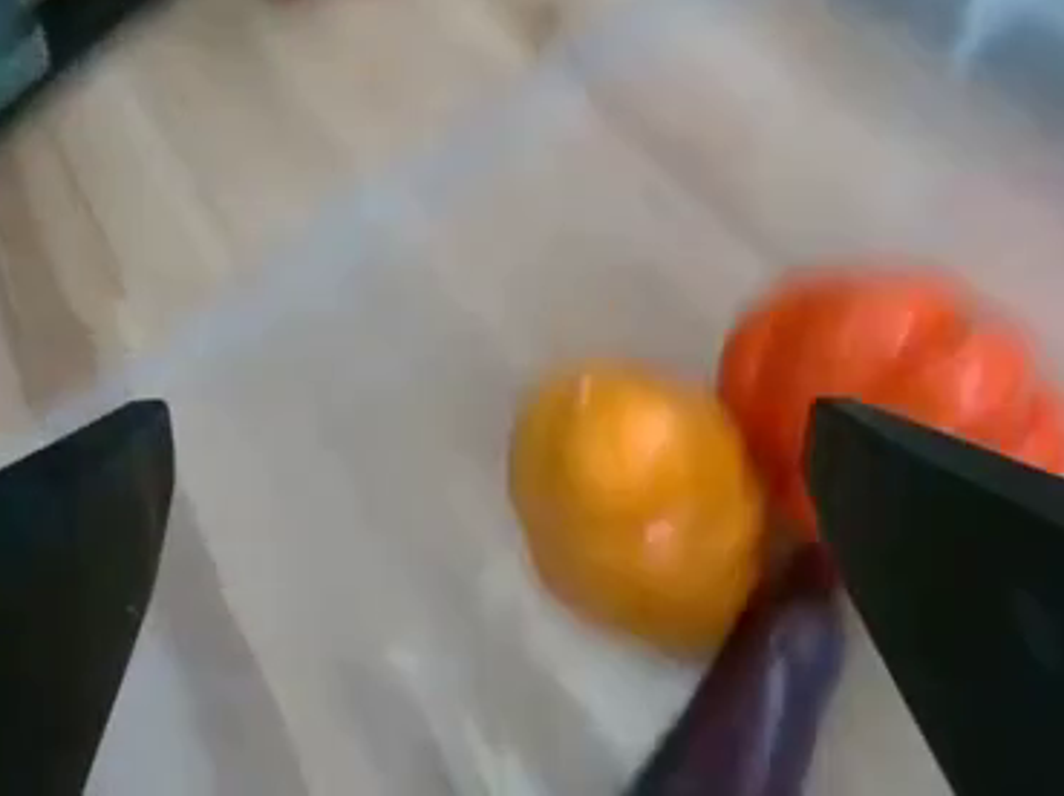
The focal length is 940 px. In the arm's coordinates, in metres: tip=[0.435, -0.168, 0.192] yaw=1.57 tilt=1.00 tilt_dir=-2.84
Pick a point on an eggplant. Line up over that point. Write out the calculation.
Eggplant: at (762, 682)
Where the gripper would land: (736, 678)
Gap right in the picture: about 0.006 m
Gap up in the picture: about -0.001 m
Picture right, in the arm's axes = (cos(yaw), sin(yaw)) = (cos(1.57), sin(1.57)) = (0.001, 1.000)
Picture up, in the arm's axes = (-sin(yaw), cos(yaw)) = (-1.000, 0.001)
Move = gap right * picture right + gap up * picture up = 0.006 * (0.001, 1.000) + (-0.001) * (-1.000, 0.001) = (0.001, 0.006) m
New position = tip + move = (0.435, -0.168) + (0.001, 0.006) = (0.436, -0.162) m
Length of the move = sqrt(0.001^2 + 0.006^2) = 0.006 m
Lined up before the move (within 0.02 m)? 0.006 < 0.02, so yes
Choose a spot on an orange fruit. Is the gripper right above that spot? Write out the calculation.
Orange fruit: at (638, 506)
Where the gripper would land: (736, 678)
Gap right in the picture: about -0.010 m
Gap up in the picture: about 0.032 m
Picture right, in the arm's axes = (cos(yaw), sin(yaw)) = (cos(1.57), sin(1.57)) = (0.001, 1.000)
Picture up, in the arm's axes = (-sin(yaw), cos(yaw)) = (-1.000, 0.001)
Move = gap right * picture right + gap up * picture up = -0.010 * (0.001, 1.000) + 0.032 * (-1.000, 0.001) = (-0.032, -0.010) m
New position = tip + move = (0.435, -0.168) + (-0.032, -0.010) = (0.403, -0.178) m
Length of the move = sqrt((-0.032)^2 + (-0.010)^2) = 0.034 m
Lined up (within 0.02 m)? 0.034 >= 0.02, so no
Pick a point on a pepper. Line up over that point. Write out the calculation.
Pepper: at (892, 376)
Where the gripper would land: (736, 678)
Gap right in the picture: about 0.050 m
Gap up in the picture: about 0.053 m
Picture right, in the arm's axes = (cos(yaw), sin(yaw)) = (cos(1.57), sin(1.57)) = (0.001, 1.000)
Picture up, in the arm's axes = (-sin(yaw), cos(yaw)) = (-1.000, 0.001)
Move = gap right * picture right + gap up * picture up = 0.050 * (0.001, 1.000) + 0.053 * (-1.000, 0.001) = (-0.053, 0.050) m
New position = tip + move = (0.435, -0.168) + (-0.053, 0.050) = (0.382, -0.118) m
Length of the move = sqrt((-0.053)^2 + 0.050^2) = 0.073 m
Lined up before the move (within 0.02 m)? 0.073 >= 0.02, so no
